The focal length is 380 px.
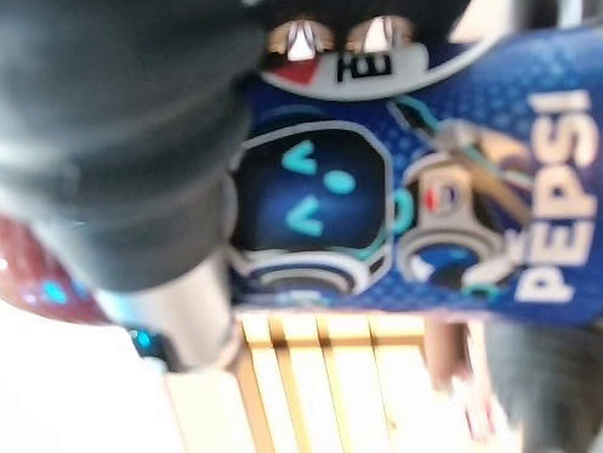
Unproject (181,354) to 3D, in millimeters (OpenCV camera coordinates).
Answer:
(-27, 29, 85)

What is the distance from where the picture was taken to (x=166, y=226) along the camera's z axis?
0.064 metres

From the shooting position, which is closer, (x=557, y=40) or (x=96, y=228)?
(x=96, y=228)

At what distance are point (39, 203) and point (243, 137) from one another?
0.113 ft

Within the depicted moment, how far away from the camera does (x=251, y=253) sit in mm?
91

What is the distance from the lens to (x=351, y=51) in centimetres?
8.8

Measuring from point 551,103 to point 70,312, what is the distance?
12.8cm

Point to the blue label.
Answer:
(427, 187)

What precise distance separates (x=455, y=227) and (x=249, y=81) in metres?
0.055

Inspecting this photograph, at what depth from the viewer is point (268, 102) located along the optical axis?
0.280 feet

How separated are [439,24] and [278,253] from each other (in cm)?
6.1

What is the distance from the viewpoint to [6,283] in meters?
0.100

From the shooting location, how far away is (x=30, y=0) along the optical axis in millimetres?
41

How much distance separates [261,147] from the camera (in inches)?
3.52

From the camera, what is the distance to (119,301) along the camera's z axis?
0.238ft

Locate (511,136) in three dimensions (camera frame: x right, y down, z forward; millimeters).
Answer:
(43, -18, 83)
